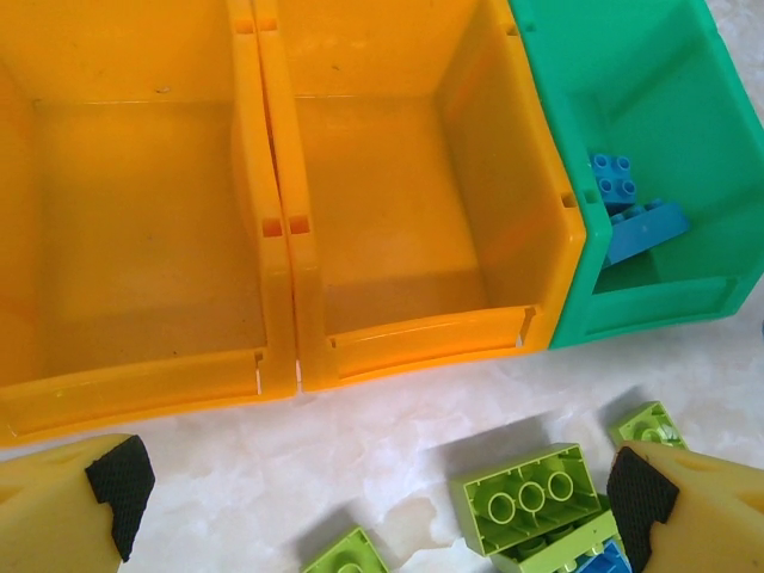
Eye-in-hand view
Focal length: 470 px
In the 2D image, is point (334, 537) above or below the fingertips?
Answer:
In the 2D image, point (334, 537) is below the fingertips.
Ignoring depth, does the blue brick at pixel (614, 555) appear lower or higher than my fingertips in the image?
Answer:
The blue brick at pixel (614, 555) is lower in the image.
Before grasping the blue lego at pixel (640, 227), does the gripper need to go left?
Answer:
No.
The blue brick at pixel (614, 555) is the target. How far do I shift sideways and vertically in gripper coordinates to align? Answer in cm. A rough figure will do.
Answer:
Move 11 cm to the right and 13 cm down.
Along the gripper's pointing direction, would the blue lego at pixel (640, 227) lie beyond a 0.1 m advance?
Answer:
Yes.
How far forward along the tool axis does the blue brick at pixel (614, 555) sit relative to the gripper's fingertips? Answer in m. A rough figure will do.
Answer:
Looks like 0.07 m.
